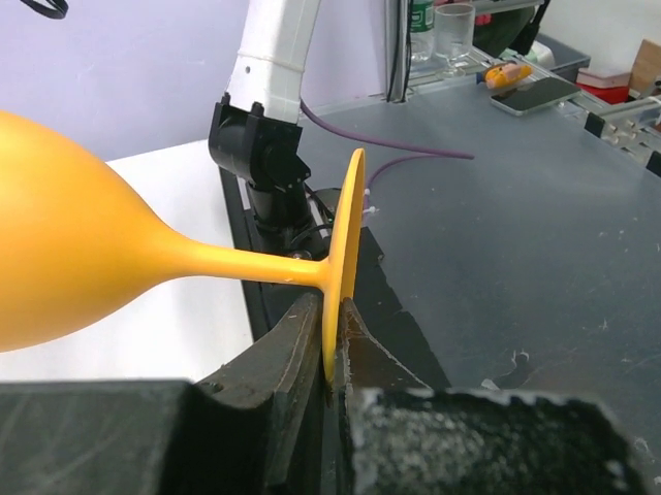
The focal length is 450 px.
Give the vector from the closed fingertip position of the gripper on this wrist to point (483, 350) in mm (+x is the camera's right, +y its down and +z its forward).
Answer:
(135, 73, 241)

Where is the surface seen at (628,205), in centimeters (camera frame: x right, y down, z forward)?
(35.3, -5.0, 51.6)

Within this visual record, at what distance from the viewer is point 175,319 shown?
0.457 metres

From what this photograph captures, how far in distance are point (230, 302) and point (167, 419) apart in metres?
0.444

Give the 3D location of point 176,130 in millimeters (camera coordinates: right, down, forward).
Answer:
(-256, -194, 750)

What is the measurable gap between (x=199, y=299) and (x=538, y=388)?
33.4 centimetres

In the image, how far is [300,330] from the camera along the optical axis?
0.108 metres

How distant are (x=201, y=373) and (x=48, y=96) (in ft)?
1.699

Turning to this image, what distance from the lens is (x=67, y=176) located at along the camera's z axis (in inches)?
4.93

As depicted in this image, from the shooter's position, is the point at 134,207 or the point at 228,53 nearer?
the point at 134,207

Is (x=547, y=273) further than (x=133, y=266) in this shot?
Yes

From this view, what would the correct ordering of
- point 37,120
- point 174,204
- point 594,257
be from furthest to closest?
point 37,120 → point 174,204 → point 594,257

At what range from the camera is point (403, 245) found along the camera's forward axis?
50.1 cm

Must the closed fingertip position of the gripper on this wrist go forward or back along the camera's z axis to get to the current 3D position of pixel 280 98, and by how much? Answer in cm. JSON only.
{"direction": "forward", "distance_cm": 27.5}

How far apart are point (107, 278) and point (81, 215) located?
0.063 feet

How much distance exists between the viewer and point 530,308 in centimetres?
41.9

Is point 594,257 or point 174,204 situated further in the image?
point 174,204

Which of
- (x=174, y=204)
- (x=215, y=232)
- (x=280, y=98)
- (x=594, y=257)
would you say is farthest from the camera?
(x=174, y=204)

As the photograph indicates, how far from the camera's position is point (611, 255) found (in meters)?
0.461

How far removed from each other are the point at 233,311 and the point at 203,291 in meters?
0.049

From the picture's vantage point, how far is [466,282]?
45.2 cm

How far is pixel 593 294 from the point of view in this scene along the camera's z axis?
1.393ft

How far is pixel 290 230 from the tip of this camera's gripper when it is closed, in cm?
37.1

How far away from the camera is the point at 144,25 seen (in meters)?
0.644

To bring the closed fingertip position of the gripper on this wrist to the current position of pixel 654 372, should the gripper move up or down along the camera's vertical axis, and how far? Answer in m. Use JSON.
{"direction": "down", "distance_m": 0.086}

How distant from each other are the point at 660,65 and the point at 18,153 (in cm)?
275.8

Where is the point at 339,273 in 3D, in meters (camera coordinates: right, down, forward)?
(0.002, 0.007, 0.125)
